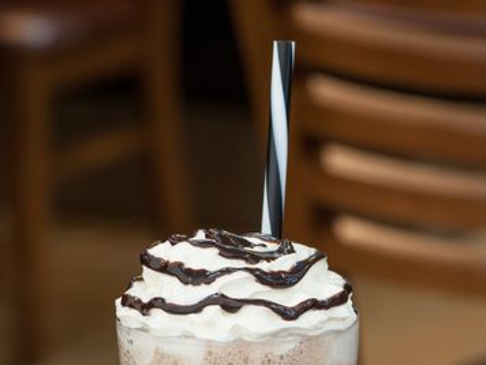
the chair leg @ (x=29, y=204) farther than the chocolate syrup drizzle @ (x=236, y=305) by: 1962mm
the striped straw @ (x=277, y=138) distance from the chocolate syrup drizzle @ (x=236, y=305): 70mm
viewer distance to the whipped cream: 865mm
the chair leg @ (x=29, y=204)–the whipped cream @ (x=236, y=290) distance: 1983mm
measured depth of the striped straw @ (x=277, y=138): 878mm
